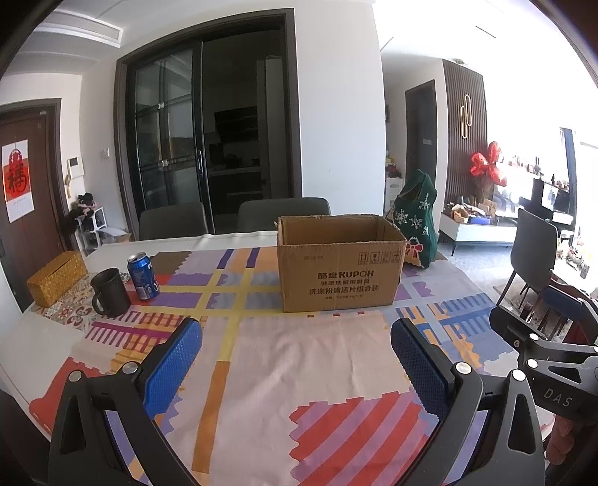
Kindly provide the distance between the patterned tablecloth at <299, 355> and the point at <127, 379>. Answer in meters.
0.319m

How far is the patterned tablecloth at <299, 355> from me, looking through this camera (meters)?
0.345m

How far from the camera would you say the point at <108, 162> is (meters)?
1.380m

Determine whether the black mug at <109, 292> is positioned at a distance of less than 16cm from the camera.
no

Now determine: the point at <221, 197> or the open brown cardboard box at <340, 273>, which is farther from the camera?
the point at <221, 197>

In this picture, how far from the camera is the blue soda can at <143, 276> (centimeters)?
45.0cm

